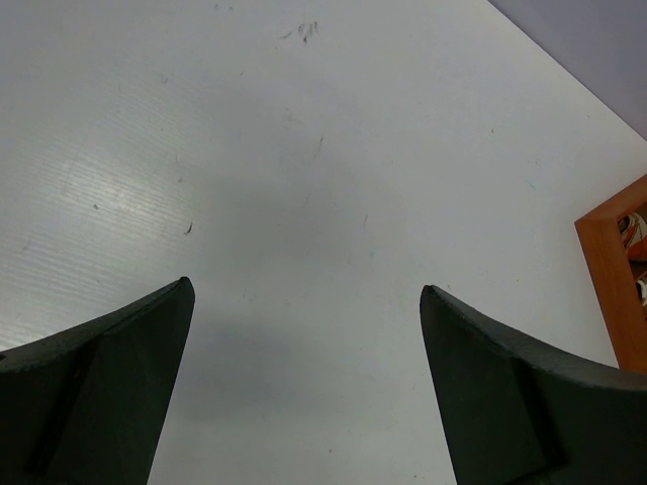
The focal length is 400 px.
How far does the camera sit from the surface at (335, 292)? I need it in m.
Maybe 0.376 meters.
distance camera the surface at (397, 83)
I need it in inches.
About 16.1 inches.
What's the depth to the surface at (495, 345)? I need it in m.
The depth is 0.088 meters.
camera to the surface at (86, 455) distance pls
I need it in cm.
The surface at (86, 455) sits about 8.3 centimeters away.
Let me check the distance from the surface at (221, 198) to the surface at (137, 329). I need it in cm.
roughly 24.0 centimeters
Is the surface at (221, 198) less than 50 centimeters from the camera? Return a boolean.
true
